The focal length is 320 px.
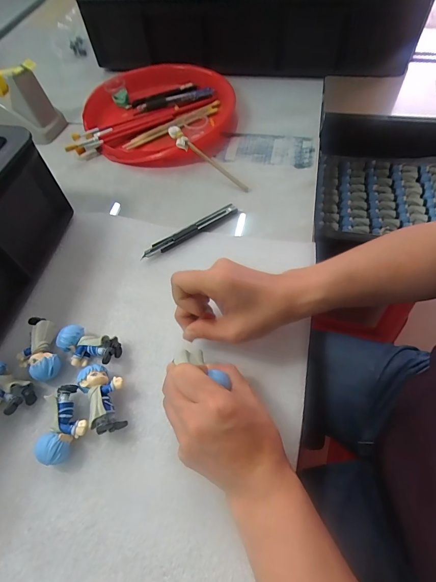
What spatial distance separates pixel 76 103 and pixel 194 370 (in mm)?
713

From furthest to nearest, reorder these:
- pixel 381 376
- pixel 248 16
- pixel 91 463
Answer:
pixel 248 16 → pixel 381 376 → pixel 91 463

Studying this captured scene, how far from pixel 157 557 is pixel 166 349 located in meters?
0.164

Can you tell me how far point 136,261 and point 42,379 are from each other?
0.526 ft

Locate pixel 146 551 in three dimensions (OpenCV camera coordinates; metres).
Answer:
(-0.053, 0.195, 0.242)

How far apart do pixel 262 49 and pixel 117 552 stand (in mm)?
778

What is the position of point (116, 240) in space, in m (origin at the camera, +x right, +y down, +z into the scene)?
(-0.128, -0.064, 0.408)

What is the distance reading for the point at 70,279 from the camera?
38.2cm

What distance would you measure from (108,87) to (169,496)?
2.096 ft

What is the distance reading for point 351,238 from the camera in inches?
22.65

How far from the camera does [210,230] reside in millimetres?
409

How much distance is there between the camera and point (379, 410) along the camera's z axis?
443mm

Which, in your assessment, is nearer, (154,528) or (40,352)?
(154,528)

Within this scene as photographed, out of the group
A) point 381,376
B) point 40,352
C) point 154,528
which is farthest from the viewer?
point 381,376

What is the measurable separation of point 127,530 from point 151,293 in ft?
0.706

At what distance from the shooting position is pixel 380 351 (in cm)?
51.0

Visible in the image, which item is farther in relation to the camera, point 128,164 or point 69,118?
point 69,118

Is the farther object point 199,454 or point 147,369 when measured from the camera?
point 147,369

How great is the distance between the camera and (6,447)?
0.955 ft

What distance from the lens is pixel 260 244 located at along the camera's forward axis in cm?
39.8

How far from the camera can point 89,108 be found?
1.774ft

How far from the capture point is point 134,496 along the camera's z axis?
0.259 metres

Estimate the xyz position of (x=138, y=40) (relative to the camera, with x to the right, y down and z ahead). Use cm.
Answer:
(-15.7, -49.2, 63.6)
